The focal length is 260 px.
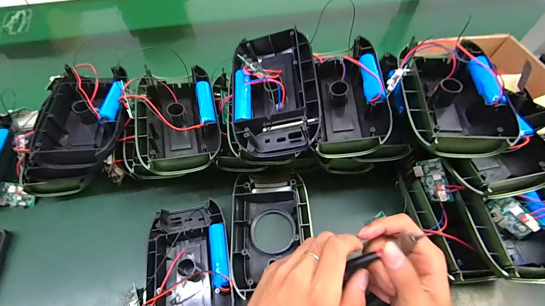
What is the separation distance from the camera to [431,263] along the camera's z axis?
0.24 meters

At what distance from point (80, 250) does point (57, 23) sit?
85.7 centimetres

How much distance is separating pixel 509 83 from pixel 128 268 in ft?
1.94

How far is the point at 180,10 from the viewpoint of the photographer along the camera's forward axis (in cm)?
80.7

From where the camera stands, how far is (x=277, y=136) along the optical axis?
296mm

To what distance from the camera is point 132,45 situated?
90.1cm

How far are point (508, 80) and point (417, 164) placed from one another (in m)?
0.21

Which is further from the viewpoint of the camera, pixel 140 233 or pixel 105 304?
pixel 140 233

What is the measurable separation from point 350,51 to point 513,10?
1.18 meters

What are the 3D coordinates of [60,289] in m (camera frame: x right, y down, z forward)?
(-0.261, 0.169, 0.326)

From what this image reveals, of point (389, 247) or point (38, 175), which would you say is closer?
point (389, 247)

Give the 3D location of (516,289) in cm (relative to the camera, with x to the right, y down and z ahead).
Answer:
(28.8, 16.1, 31.2)

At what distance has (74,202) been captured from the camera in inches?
15.21

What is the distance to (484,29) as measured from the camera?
105.8 centimetres

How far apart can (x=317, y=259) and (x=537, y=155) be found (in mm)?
257

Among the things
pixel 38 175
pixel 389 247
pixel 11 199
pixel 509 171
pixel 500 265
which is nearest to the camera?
pixel 389 247

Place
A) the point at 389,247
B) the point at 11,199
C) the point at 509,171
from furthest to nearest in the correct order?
the point at 11,199 > the point at 509,171 > the point at 389,247

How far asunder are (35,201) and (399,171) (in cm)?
51.6

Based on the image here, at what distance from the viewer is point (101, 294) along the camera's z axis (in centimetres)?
32.1

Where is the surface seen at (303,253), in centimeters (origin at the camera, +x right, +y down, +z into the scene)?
(2.9, 9.4, 24.6)

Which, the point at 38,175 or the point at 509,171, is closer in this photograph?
the point at 509,171

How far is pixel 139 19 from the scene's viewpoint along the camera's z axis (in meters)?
0.80

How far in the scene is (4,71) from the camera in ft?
5.08
